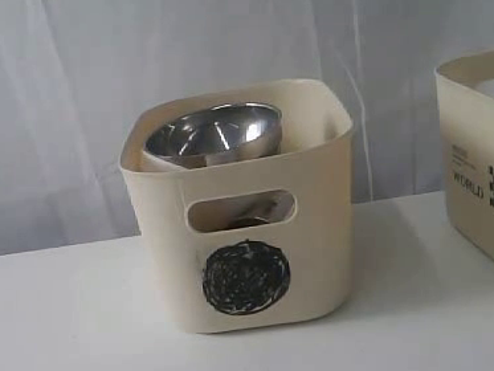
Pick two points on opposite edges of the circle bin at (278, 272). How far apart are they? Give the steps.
True size ≈ 15.6 cm
Edge pixels: (140, 229), (350, 189)
Apparent size = sqrt((350 - 140)^2 + (229 - 189)^2) = 214 px
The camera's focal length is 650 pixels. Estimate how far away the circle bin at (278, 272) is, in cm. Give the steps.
Depth = focal length * true size / apparent size = 650 * 15.6 / 214 = 47.4 cm
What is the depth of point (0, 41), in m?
0.723
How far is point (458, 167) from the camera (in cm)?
54.6
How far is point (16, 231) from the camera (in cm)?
83.5
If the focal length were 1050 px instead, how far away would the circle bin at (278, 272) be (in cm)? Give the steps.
Depth = focal length * true size / apparent size = 1050 * 15.6 / 214 = 76.5 cm
